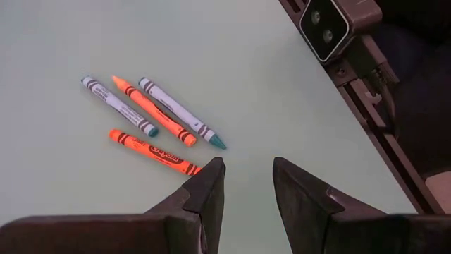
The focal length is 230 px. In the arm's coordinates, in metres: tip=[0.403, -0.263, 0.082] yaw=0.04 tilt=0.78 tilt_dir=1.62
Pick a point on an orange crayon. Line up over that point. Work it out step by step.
Orange crayon: pixel (138, 98)
Where the gripper would land: (242, 192)
Gap right in the picture ~ -0.084 m
Gap up in the picture ~ 0.073 m
Picture right, in the arm's axes = (cos(yaw), sin(yaw)) = (cos(0.04), sin(0.04)) = (0.999, 0.040)
Picture up, in the arm's axes = (-sin(yaw), cos(yaw)) = (-0.040, 0.999)
Move = gap right * picture right + gap up * picture up = -0.084 * (0.999, 0.040) + 0.073 * (-0.040, 0.999) = (-0.087, 0.070) m
New position = tip + move = (0.403, -0.263) + (-0.087, 0.070) = (0.316, -0.193) m
Distance to move = sqrt((-0.087)**2 + 0.070**2) = 0.112 m
Already lined up (within 0.02 m)? 0.112 >= 0.02, so no
